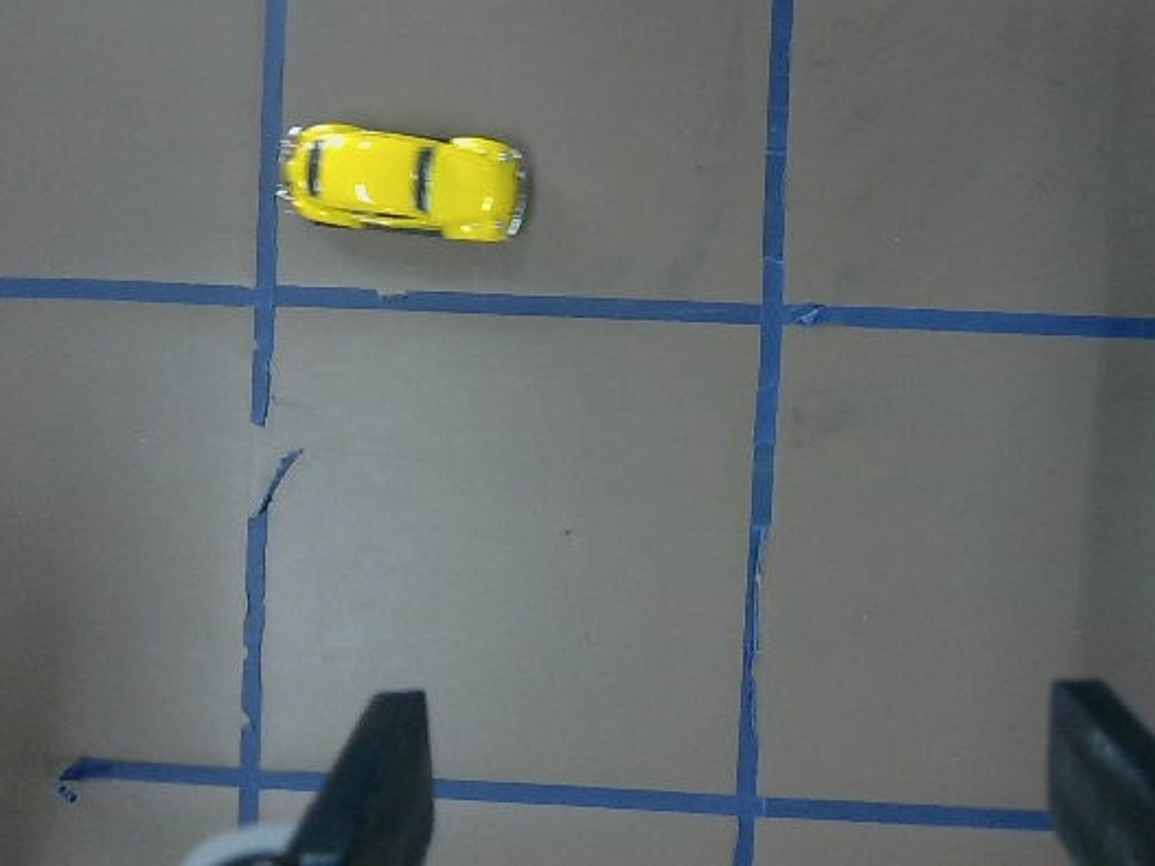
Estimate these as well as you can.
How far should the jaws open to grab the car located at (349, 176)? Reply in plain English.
The real width of the car located at (349, 176) is roughly 43 mm.

